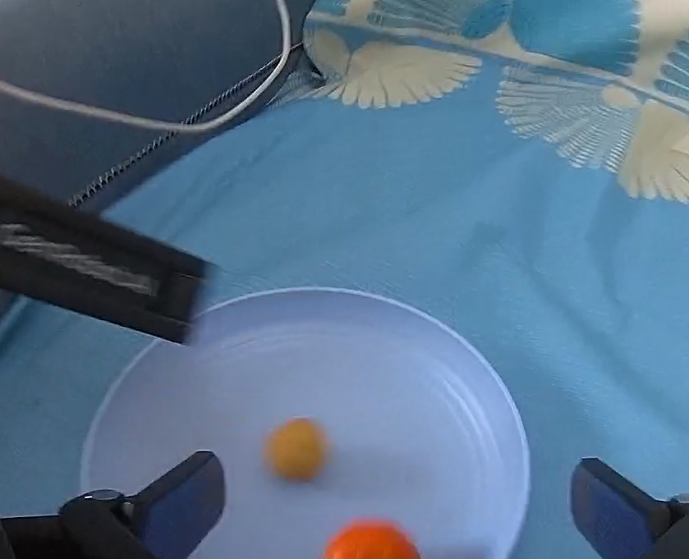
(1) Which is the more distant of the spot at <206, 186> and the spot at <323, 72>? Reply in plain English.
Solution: Probably the spot at <323, 72>.
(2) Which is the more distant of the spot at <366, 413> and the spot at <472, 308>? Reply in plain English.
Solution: Probably the spot at <472, 308>.
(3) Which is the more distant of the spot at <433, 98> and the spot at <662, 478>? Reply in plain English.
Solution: Probably the spot at <433, 98>.
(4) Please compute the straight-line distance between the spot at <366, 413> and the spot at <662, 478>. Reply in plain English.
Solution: About 5.7 in apart.
